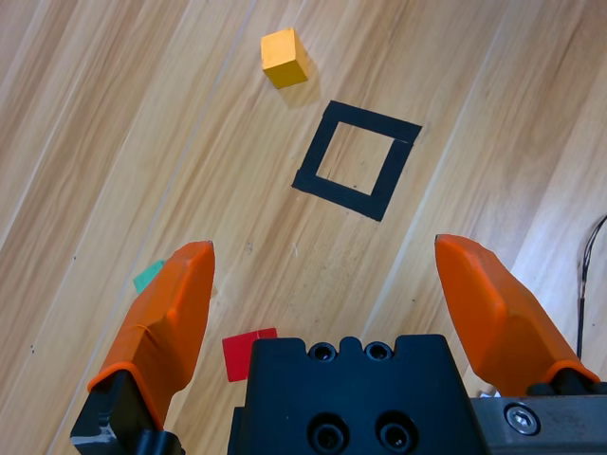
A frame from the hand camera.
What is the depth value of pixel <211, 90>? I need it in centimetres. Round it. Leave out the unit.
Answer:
46
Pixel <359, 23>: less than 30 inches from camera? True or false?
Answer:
True
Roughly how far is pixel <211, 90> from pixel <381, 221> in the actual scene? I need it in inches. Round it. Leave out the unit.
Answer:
11
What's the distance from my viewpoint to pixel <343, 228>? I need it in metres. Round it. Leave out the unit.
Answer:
0.37
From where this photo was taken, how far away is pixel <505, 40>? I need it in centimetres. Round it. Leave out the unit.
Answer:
35
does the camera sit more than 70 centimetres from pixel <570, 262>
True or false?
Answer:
False
